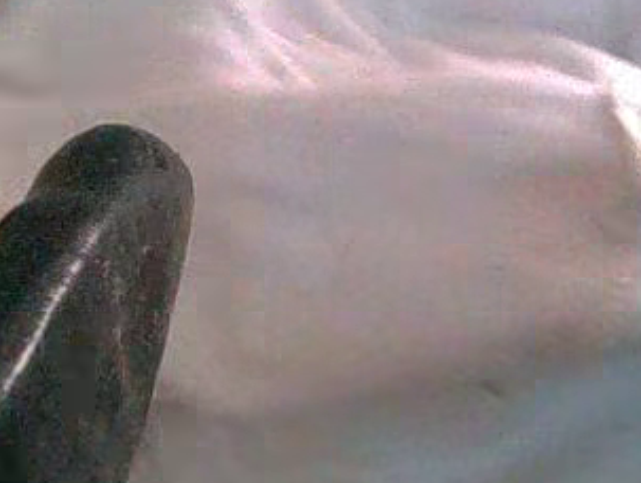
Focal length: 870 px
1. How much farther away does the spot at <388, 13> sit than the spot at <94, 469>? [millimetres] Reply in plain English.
I'd say 141 millimetres.
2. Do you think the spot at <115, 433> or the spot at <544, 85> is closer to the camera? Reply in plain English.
the spot at <115, 433>
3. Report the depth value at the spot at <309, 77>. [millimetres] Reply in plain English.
Depth: 198 millimetres.
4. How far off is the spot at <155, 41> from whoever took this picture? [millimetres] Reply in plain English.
The camera is 213 millimetres from the spot at <155, 41>.
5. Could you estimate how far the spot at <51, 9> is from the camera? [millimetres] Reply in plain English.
About 228 millimetres.
